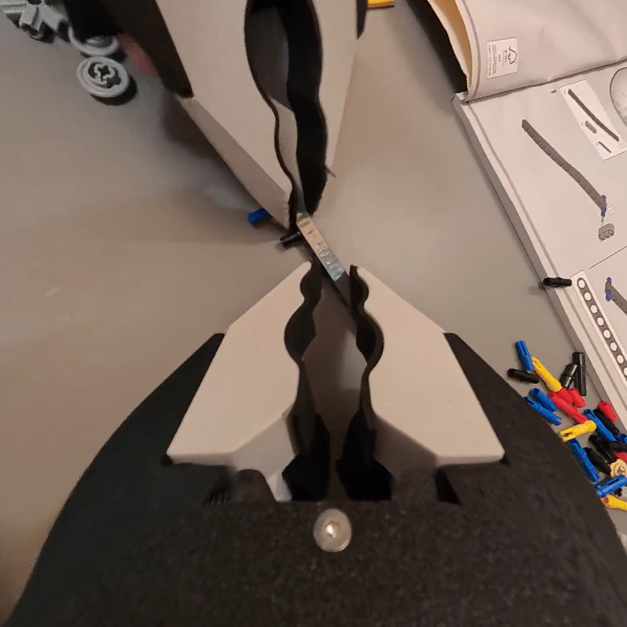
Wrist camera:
Depth-wise, which is further back, point x=327, y=306 or point x=388, y=537? Tell me briefly. -> Of the pair point x=327, y=306 and point x=388, y=537, the one farther out is point x=327, y=306.
Depth-wise, which is further back, point x=248, y=135 or point x=488, y=435? Tell me briefly. -> Of the pair point x=248, y=135 and point x=488, y=435, the one farther out is point x=248, y=135.
What is the Euclidean distance between point x=248, y=135 and point x=327, y=306? Tell me briefly. -> The straight-line distance between point x=248, y=135 and point x=327, y=306 is 76 millimeters.
From the camera, how far is point x=50, y=114? Tell me briefly. -> Seen from the camera, point x=50, y=114 lies at a depth of 141 millimeters.
Where along the depth axis is point x=45, y=54, counting from the camera? Tell me briefly. -> Along the camera's viewing axis, point x=45, y=54 is 144 millimeters out.
depth of point x=187, y=261
Tell me briefly. -> Point x=187, y=261 has a depth from the camera of 143 millimeters.
How far would I have to move to get from point x=488, y=435 to point x=50, y=114 in a straight line? Tell me briefly. -> The distance separating point x=488, y=435 and point x=50, y=114 is roughly 194 millimeters.
Next, the distance between point x=45, y=54 and point x=187, y=261. Tell me briefly. -> The 3D distance between point x=45, y=54 and point x=187, y=261 comes to 105 millimeters.
